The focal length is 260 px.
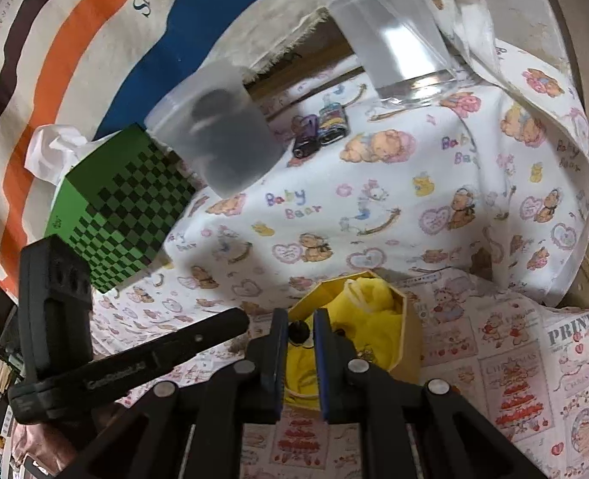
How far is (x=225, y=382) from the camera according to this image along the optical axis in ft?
0.215

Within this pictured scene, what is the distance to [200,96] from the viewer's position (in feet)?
0.550

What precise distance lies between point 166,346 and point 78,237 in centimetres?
22.7

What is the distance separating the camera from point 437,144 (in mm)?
144

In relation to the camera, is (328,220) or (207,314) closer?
(328,220)

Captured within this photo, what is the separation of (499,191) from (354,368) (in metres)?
0.155

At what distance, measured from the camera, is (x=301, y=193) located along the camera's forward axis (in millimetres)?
186

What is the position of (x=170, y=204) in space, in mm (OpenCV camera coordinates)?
(-149, -42, 289)

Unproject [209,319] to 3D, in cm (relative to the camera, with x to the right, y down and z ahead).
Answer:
(-5.5, 5.1, 15.8)

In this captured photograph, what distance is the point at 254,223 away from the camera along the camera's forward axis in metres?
0.214

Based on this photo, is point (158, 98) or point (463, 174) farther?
point (158, 98)

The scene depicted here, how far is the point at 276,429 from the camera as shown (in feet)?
0.615

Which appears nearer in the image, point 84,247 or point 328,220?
point 328,220

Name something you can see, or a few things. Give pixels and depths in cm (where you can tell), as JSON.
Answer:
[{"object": "white cloth", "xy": [387, 199], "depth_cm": 17.5}, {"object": "striped fabric", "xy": [88, 37]}, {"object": "printed cloth", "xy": [515, 366]}]

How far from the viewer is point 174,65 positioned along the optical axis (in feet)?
0.724

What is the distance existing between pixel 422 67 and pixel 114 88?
324 mm

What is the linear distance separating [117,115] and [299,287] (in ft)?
1.016

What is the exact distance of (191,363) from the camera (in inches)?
12.46
